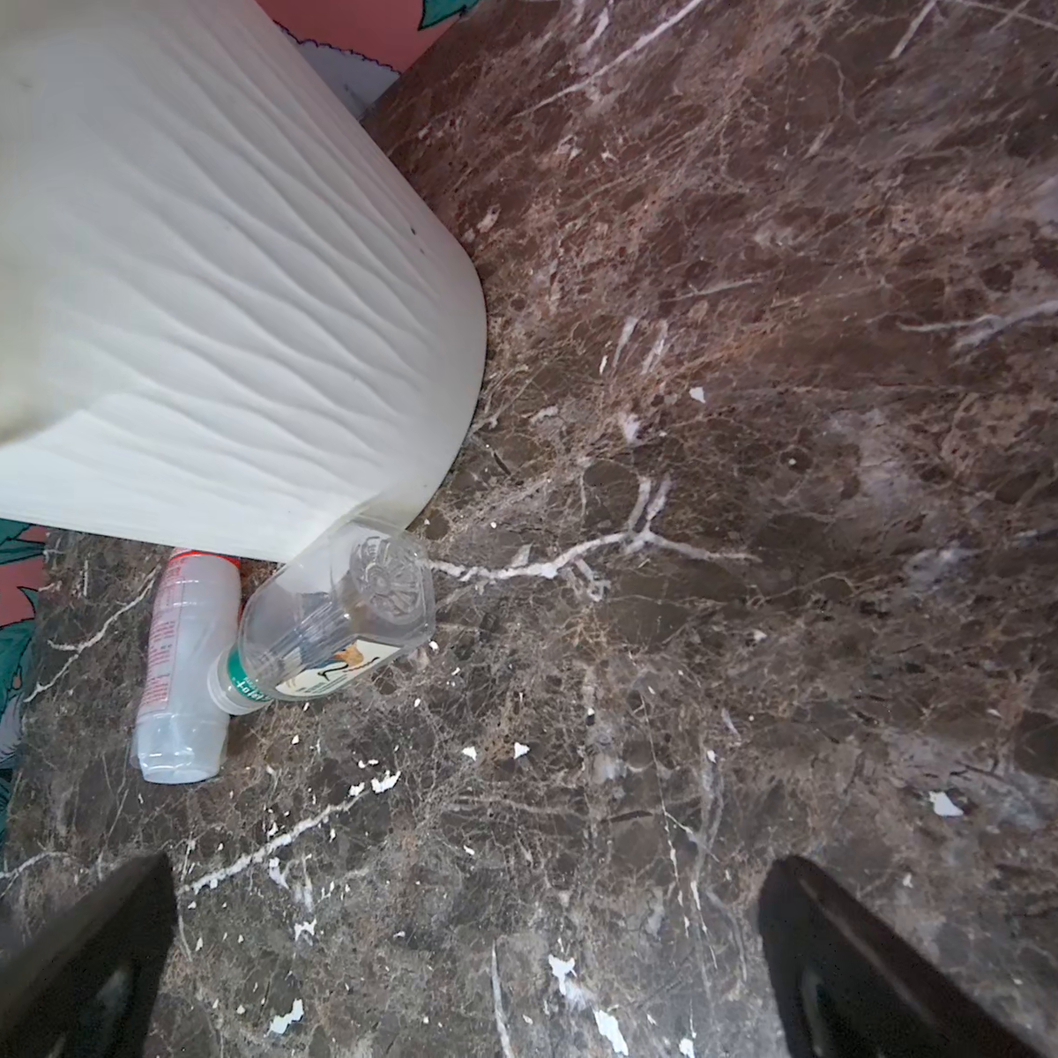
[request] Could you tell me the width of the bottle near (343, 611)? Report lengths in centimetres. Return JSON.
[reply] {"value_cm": 6.4}
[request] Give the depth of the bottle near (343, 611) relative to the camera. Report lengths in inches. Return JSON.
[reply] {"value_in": 10.8}
